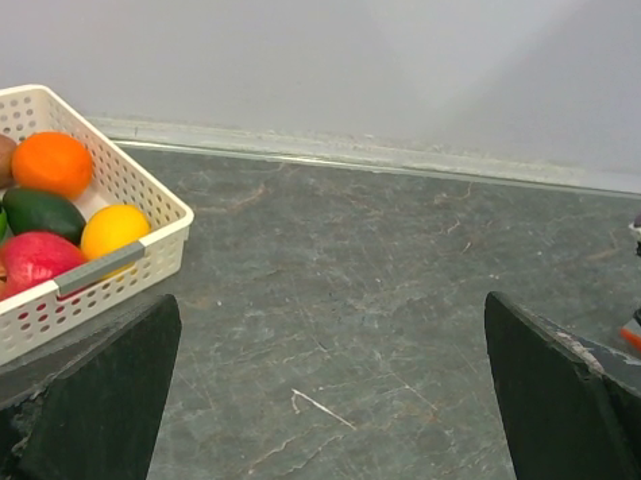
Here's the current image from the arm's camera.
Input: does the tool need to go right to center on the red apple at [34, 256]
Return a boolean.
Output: False
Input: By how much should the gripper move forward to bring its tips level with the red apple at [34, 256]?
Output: 0.192 m
